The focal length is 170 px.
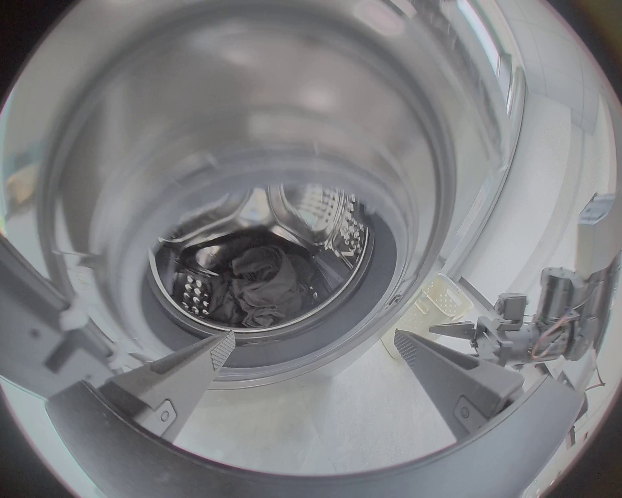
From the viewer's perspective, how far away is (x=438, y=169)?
11.4 cm

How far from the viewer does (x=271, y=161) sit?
0.242ft

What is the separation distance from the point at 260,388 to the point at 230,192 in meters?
0.418

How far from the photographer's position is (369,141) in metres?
0.085

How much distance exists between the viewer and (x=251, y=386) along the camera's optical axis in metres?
0.269

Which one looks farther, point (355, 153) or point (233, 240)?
point (233, 240)

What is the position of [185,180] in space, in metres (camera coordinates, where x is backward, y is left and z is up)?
(-0.062, 0.057, 0.031)

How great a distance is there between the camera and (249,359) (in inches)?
9.65

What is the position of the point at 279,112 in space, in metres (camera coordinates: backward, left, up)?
(-0.062, 0.014, 0.060)

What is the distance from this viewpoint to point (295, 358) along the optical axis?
0.267m

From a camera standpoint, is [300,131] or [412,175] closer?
[300,131]

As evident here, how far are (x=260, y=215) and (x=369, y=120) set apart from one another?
1.159 ft

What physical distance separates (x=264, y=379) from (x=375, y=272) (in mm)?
287

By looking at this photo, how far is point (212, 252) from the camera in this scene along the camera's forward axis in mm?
400

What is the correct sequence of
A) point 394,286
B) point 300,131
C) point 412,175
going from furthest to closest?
point 394,286
point 412,175
point 300,131

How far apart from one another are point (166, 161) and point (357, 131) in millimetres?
96

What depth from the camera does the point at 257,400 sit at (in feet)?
1.267

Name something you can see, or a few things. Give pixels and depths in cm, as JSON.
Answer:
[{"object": "drum", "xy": [260, 289], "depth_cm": 33.9}]
